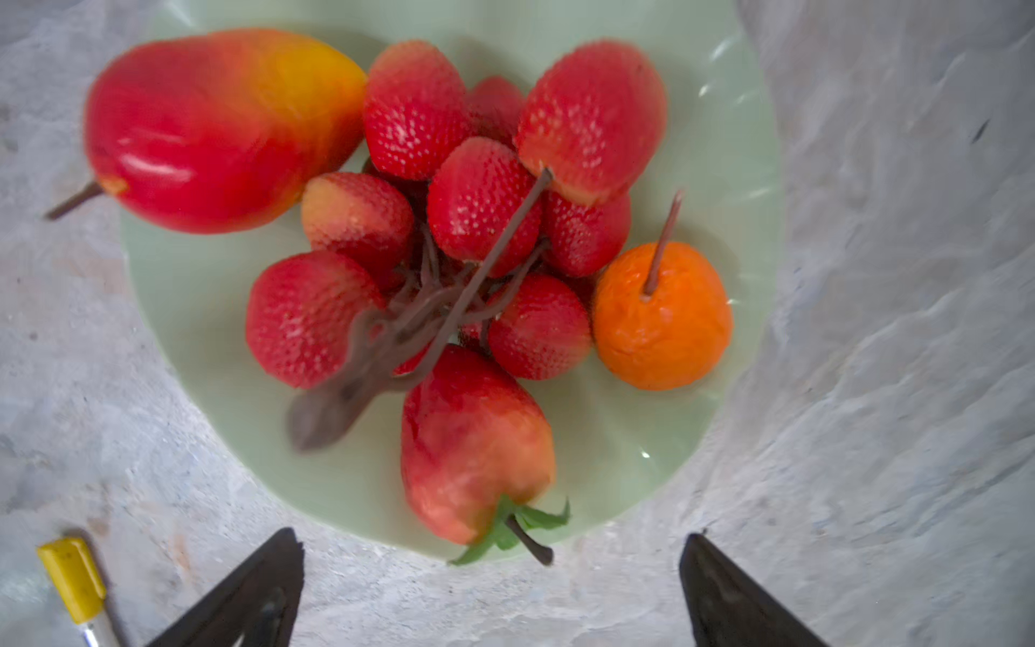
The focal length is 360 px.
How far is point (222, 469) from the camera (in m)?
0.189
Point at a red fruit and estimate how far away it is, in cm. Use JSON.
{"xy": [314, 288], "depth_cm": 9.3}
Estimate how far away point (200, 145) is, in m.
0.091
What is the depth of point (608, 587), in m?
0.212
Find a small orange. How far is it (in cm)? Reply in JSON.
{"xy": [663, 333], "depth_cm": 11.4}
